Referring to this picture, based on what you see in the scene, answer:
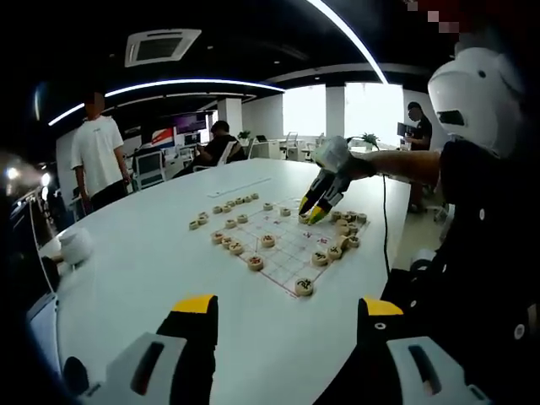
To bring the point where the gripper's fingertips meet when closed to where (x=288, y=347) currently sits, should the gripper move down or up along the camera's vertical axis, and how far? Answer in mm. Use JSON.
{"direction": "down", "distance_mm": 94}

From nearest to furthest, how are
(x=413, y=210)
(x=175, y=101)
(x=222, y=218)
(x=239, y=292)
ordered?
(x=239, y=292), (x=222, y=218), (x=413, y=210), (x=175, y=101)

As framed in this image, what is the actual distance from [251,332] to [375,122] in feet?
15.785

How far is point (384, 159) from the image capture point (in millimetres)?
348

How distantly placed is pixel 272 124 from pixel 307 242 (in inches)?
227.57

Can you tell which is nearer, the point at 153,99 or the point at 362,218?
the point at 362,218

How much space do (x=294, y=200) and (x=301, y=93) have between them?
5235 millimetres

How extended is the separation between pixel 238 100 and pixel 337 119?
3.402 meters

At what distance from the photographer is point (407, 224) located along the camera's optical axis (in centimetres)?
185.5

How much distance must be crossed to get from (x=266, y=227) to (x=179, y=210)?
0.321 meters

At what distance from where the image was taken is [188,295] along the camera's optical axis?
0.731 ft

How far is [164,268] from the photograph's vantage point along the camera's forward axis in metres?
0.271

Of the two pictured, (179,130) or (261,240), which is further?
(179,130)

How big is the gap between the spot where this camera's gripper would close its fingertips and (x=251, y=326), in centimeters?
10.9

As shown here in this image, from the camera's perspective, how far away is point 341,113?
395.8 cm

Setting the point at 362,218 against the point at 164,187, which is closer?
the point at 362,218

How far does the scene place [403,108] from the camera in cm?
294.6

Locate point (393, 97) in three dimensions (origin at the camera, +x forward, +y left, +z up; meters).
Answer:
(2.972, -2.706, 2.943)

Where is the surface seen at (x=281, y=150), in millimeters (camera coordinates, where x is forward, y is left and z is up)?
(4436, 44, 1756)

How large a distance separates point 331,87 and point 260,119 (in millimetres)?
2652

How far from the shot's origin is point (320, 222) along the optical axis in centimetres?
42.3

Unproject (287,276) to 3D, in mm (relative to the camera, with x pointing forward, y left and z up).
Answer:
(266, -7, -91)

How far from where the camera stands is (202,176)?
3.026 feet

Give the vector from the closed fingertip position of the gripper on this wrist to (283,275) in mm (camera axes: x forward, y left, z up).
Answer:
(143, -4, -40)

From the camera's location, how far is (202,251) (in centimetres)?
32.3

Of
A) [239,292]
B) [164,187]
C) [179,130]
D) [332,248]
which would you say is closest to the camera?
[239,292]

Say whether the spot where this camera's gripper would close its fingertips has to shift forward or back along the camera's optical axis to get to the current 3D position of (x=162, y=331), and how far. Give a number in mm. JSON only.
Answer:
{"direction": "back", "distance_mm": 67}
